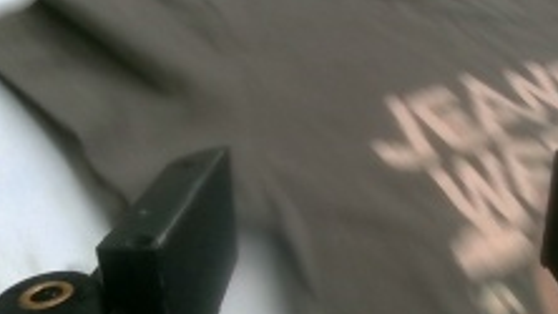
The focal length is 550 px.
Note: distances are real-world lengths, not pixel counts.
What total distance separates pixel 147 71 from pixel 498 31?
202 millimetres

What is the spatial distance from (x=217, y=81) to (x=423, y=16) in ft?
0.44

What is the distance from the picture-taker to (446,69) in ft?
0.89

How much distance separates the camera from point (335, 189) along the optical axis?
0.21 m

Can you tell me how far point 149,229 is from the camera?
7.5cm

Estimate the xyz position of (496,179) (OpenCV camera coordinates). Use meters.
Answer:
(0.094, 0.010, 0.228)

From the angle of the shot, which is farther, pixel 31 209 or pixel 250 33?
pixel 250 33

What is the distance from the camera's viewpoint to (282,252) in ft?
0.61

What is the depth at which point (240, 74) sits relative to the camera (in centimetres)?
23.6

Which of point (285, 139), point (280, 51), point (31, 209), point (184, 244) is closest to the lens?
point (184, 244)

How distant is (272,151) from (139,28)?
7.8cm

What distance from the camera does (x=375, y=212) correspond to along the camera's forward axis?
0.20m

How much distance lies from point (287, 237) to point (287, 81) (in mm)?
78

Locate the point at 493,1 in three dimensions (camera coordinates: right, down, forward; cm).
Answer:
(13.3, -9.7, 32.8)

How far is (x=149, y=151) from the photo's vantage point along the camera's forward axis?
0.659ft

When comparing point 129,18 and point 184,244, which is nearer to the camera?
point 184,244

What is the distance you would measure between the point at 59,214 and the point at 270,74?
0.344 feet

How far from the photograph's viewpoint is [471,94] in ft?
0.86

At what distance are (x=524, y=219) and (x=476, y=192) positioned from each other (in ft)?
0.07

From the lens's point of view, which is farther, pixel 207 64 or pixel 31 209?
pixel 207 64

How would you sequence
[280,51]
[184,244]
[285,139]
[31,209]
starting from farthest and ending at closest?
[280,51] > [285,139] > [31,209] > [184,244]

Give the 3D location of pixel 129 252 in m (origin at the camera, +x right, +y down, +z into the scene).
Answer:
(-0.019, 0.012, 0.071)

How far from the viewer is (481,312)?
7.29 inches
